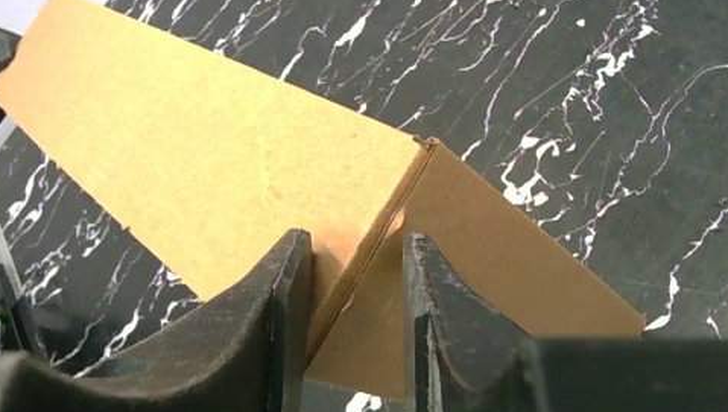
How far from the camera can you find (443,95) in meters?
0.39

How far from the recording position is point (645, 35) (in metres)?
0.33

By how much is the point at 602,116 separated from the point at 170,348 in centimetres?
28.8

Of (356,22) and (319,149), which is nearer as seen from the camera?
(319,149)

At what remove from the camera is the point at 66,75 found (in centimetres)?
27.1

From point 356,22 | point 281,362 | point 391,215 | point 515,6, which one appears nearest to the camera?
point 281,362

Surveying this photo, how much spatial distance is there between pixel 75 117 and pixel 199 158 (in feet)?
0.28

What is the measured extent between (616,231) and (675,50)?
96mm

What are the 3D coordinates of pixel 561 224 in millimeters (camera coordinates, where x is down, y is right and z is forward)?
(9, 96, 317)

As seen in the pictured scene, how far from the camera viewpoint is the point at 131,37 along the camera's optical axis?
0.25 meters

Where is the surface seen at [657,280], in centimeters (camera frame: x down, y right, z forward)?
(3.2, 12.7, 28.2)

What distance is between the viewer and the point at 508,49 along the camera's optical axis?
37.5 cm

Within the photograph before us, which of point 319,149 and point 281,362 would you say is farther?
point 319,149

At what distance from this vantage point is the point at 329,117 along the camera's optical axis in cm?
16.9

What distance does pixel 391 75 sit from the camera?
42.4cm

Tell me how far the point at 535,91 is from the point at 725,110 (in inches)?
3.83

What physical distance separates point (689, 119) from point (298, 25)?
1.000 ft

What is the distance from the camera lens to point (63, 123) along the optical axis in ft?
0.84

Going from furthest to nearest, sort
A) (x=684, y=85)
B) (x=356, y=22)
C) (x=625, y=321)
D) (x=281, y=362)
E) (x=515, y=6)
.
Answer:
(x=356, y=22), (x=515, y=6), (x=684, y=85), (x=625, y=321), (x=281, y=362)

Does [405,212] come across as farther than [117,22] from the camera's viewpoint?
No

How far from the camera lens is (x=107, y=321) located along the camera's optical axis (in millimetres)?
506

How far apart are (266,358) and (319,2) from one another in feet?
1.45

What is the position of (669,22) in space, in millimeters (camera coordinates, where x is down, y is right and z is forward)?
(-93, 154, 320)
